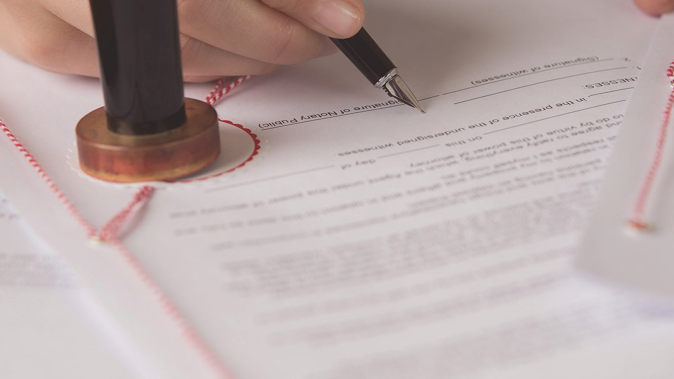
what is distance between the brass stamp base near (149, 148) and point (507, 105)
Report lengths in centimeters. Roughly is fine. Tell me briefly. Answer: That's roughly 11 centimetres.
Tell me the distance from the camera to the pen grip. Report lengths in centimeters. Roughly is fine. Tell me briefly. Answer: Roughly 35 centimetres from the viewpoint.
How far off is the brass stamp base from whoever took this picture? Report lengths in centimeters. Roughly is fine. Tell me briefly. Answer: The brass stamp base sits about 30 centimetres away.
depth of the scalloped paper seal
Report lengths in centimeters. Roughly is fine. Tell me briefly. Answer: Somewhere near 31 centimetres.
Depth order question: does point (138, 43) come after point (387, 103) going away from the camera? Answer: no
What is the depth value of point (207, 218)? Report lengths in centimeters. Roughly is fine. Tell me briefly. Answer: 29 centimetres.
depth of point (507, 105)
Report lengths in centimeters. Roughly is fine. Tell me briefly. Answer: Roughly 35 centimetres from the viewpoint.
